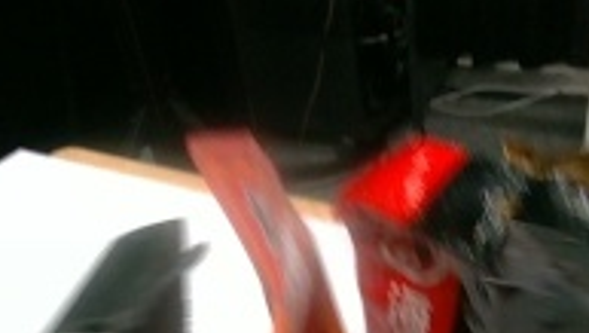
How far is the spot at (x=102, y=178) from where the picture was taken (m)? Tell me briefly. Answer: Close to 0.69 m.
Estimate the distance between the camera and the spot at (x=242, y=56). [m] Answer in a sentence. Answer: I'd estimate 1.69 m.
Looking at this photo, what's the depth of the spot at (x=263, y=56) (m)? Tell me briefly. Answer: Roughly 1.69 m from the viewpoint.
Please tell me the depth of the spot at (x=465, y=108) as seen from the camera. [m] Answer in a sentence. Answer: The depth is 2.11 m.
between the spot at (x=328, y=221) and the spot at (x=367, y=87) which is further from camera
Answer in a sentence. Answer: The spot at (x=367, y=87) is deeper.
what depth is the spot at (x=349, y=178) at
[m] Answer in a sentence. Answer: I'd say 1.83 m.
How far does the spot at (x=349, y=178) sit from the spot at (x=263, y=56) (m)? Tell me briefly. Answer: ~0.40 m
